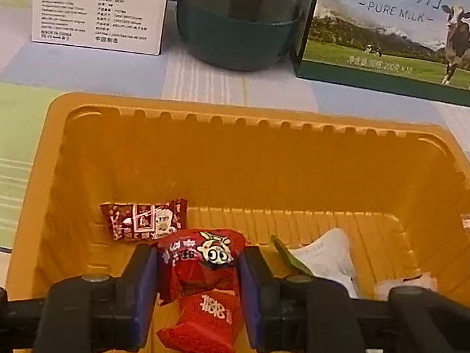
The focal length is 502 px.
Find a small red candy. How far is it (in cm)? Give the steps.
Position in the image: (143, 221)
Endpoints: (108, 224), (186, 221)
Apparent size = √((186 − 108)² + (224 − 221)²) = 78 px
True size ≈ 4.7 cm
Depth = focal length × true size / apparent size = 502 × 4.7 / 78 = 30.2 cm
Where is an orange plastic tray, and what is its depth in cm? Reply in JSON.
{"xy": [247, 146], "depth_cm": 31.6}
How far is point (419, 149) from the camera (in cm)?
33.0
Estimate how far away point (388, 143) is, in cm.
32.6
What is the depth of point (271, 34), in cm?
48.2
